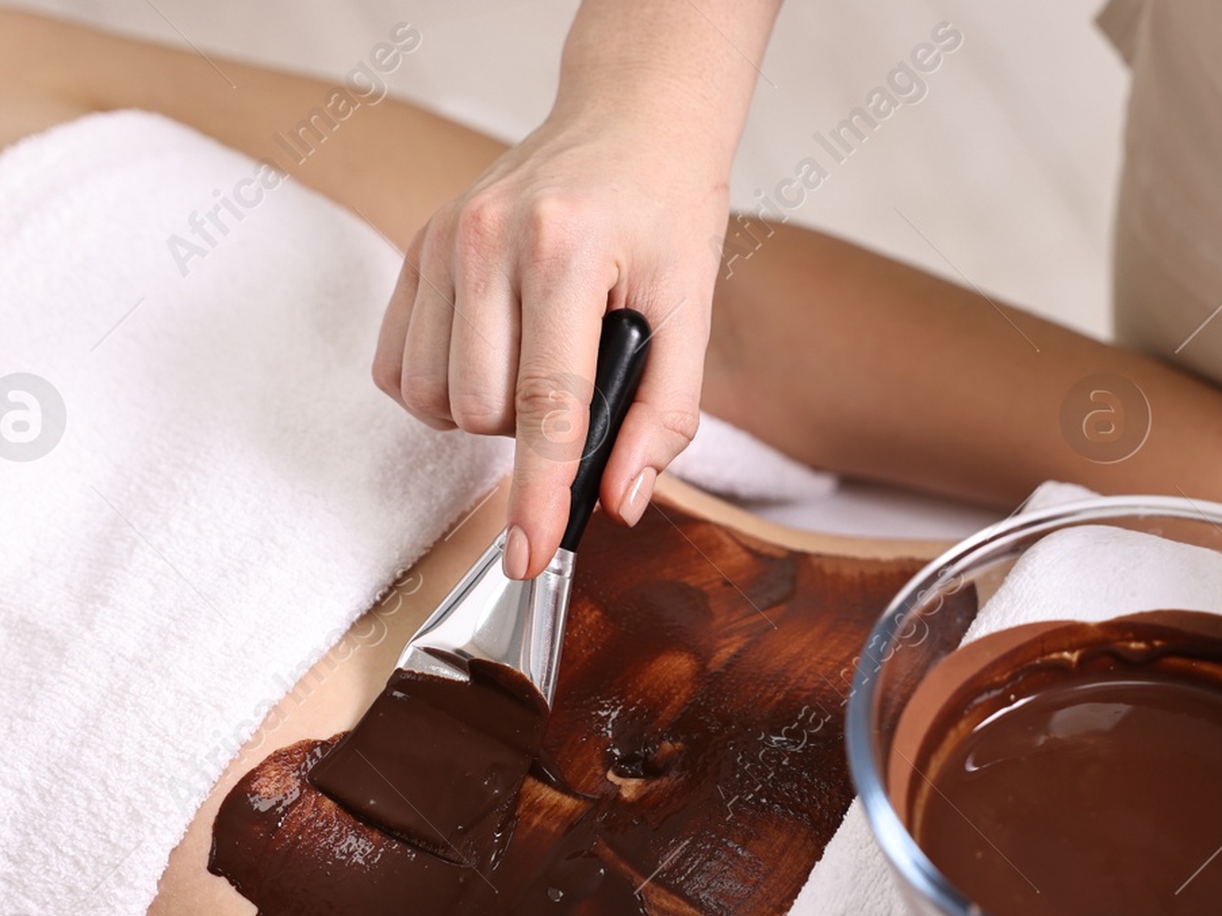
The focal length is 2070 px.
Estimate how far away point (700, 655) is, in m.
0.68
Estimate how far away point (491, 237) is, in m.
0.64
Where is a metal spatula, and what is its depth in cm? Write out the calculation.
Location: (483, 670)
Endpoints: (401, 834), (647, 328)
Size in pixels = √((647 - 401)² + (834 - 328)²) = 563 px
True size ≈ 17.5 cm
Depth = focal length × true size / size in pixels = 2070 × 17.5 / 563 = 64.3 cm
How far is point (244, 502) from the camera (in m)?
0.68
